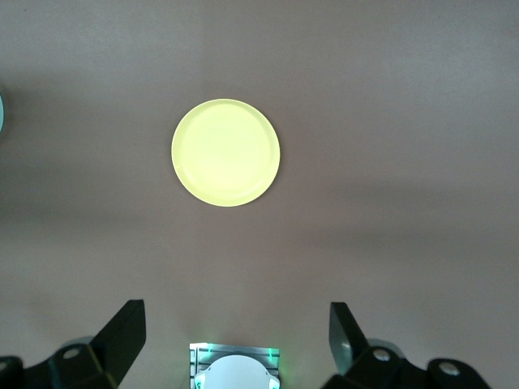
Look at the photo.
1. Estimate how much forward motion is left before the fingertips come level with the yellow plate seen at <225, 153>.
39.9 centimetres
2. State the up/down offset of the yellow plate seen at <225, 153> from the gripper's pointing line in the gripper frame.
up 8.8 centimetres
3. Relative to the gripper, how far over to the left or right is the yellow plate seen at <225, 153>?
left 4.9 centimetres
